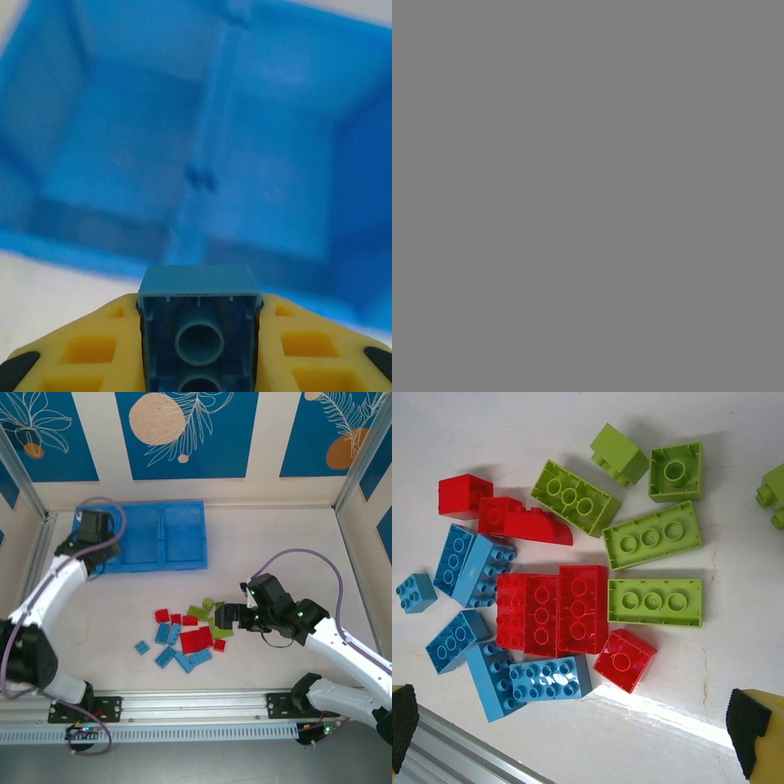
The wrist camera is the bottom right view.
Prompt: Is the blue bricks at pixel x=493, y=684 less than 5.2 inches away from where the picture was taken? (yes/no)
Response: no

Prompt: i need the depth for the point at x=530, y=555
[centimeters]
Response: 27.9 centimeters

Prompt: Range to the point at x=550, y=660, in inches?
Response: 9.8 inches

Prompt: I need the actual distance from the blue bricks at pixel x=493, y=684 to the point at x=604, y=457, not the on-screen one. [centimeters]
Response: 19.4 centimeters

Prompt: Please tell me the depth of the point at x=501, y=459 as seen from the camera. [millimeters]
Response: 293 millimeters

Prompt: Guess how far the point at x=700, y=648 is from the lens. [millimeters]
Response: 221 millimeters

